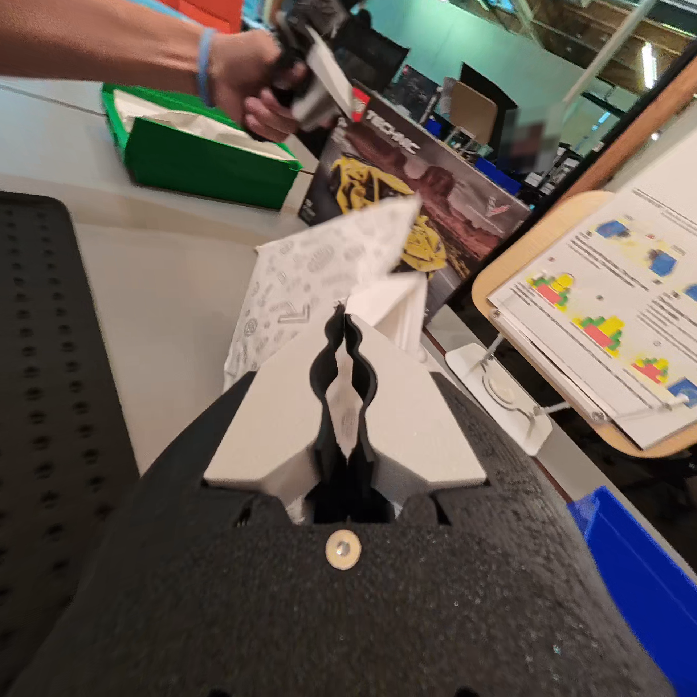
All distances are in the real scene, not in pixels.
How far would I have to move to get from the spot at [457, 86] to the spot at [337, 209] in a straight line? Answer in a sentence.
In the real scene, the spot at [457, 86] and the spot at [337, 209] are separated by 1746 millimeters, point to point.

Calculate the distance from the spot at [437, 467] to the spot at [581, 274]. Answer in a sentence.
Measured point to point, the spot at [437, 467] and the spot at [581, 274] are 500 millimeters apart.

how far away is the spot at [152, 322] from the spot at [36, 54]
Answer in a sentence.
A straight line from the spot at [36, 54] to the spot at [152, 322] would be 254 millimeters long.

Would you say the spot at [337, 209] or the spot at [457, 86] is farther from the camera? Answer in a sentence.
Looking at the spot at [337, 209] and the spot at [457, 86], the one further back is the spot at [457, 86].

